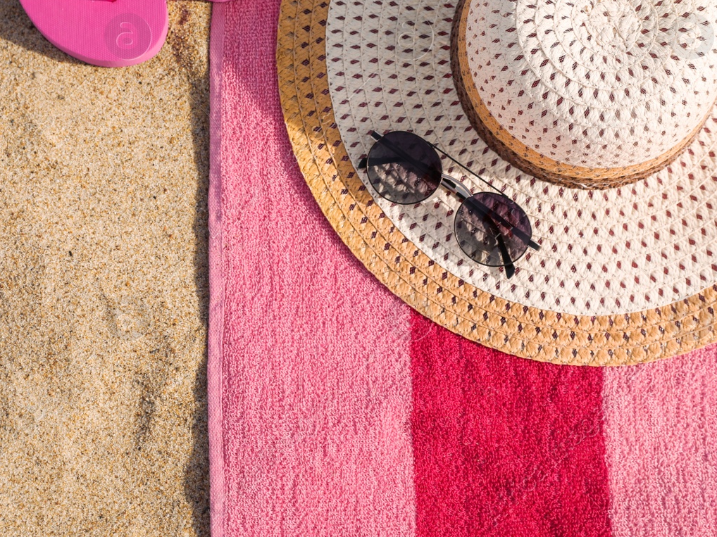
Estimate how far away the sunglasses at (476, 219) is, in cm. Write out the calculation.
Opposite edges: (369, 132), (538, 248)
Actual span ≈ 23.5 cm
Apparent span = √((538 - 369)² + (248 - 132)²) = 205 px
Focal length ≈ 680 px
Distance = focal length · actual span / apparent span = 680 · 23.5 / 205 = 78.0 cm
